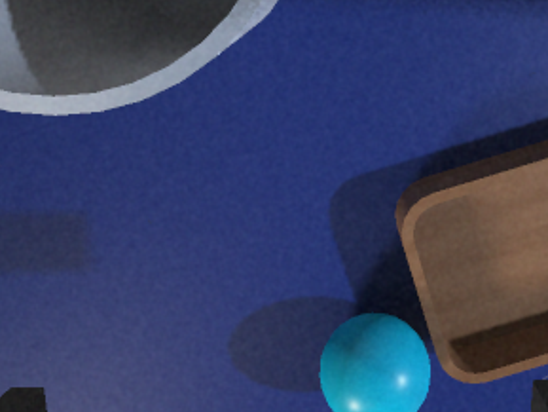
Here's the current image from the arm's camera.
1. How far does the ball at column 374, row 373 lie from the point of view of this shot (millimetres)? Leave out the unit.
188
2. Estimate the distance from the camera to point column 165, row 223. In millimetres, please. Leave out the unit.
221
3. What depth would a depth sensor at the camera report for point column 165, row 31 (millimetres)? Leave out the unit.
176
4. Estimate how far from the lens point column 518, row 209 is. In millimetres, please. Leave out the unit.
201
5. quick q: point column 302, row 350 under 300 millimeters from the cam? True or false?
True.
